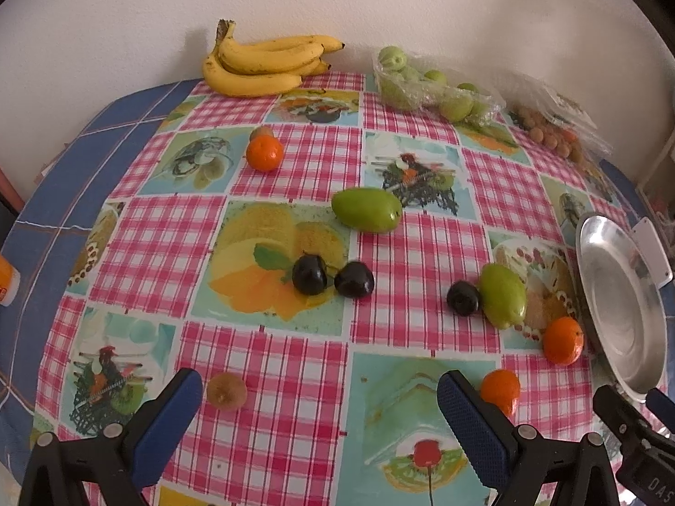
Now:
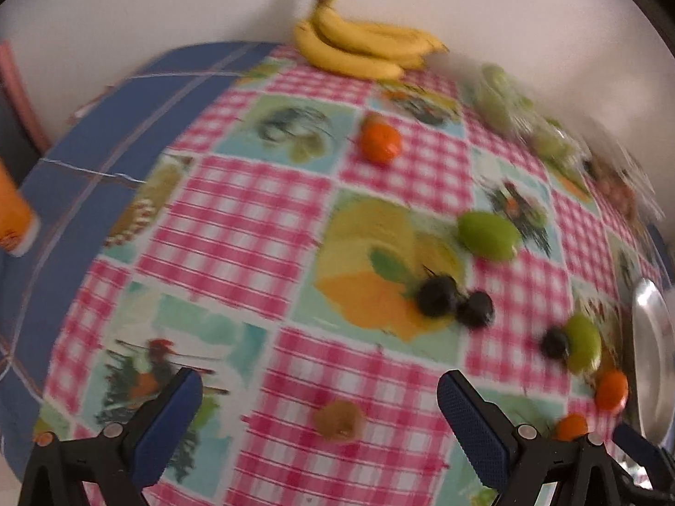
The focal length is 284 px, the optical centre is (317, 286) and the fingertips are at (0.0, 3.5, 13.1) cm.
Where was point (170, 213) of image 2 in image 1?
[109, 250]
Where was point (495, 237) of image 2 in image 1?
[367, 209]
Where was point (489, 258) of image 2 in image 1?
[369, 230]
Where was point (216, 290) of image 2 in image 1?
[141, 302]
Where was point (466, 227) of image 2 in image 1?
[340, 207]
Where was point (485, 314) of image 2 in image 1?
[364, 283]
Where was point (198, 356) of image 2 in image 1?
[131, 354]
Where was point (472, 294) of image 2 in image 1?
[345, 266]
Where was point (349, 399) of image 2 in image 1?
[239, 374]
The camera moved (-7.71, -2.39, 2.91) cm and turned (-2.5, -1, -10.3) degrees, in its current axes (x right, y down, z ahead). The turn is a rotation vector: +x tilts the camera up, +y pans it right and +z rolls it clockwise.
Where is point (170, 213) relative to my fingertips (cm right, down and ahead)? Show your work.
Match in image 1: (109, 250)
Lens distortion: too large to triangulate
Estimated depth ≈ 20.0 cm
Right of the camera ≈ -11.7 cm
Down from the camera ≈ -5.8 cm
From the fingertips = (right, down, depth) - fingertips = (-11.7, -5.8, 20.0) - (0.0, 3.5, 13.1) = (-11.7, -9.3, 6.9) cm
Between the fingers? no
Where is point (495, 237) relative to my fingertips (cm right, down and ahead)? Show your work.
Match in image 1: (367, 209)
Lens distortion: too large to triangulate
Estimated depth ≈ 17.3 cm
Right of the camera ≈ 12.9 cm
Down from the camera ≈ -3.6 cm
From the fingertips = (right, down, depth) - fingertips = (12.9, -3.6, 17.3) - (0.0, 3.5, 13.1) = (12.9, -7.1, 4.2) cm
Between the fingers? no
